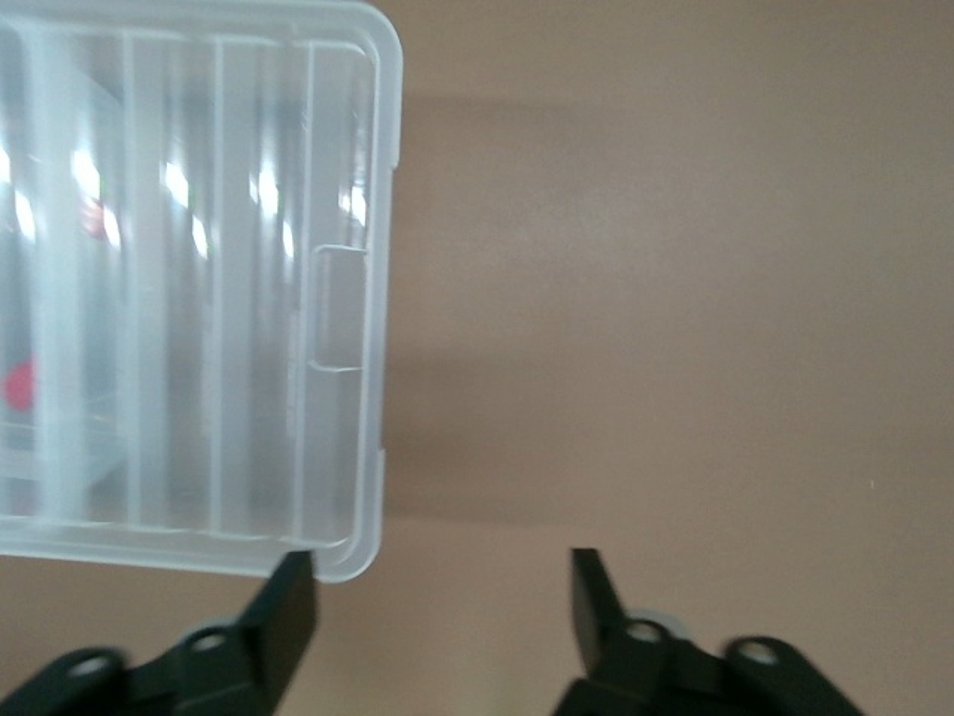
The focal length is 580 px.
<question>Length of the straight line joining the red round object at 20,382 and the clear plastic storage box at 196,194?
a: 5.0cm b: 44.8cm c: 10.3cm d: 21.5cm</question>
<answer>d: 21.5cm</answer>
